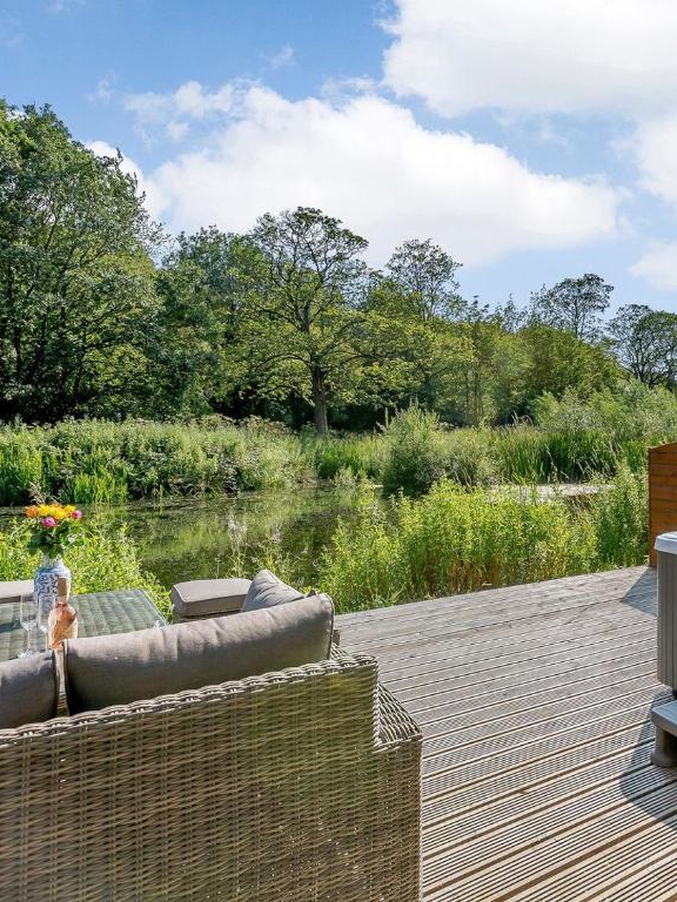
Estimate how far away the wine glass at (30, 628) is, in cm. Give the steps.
Edges: (32, 591), (31, 654)
Real span ≈ 23.2 cm
Span in the image = √((32 - 31)² + (654 - 591)²) = 63 px
Focal length ≈ 690 px
Depth = focal length · real span / span in the image = 690 · 23.2 / 63 = 254.1 cm
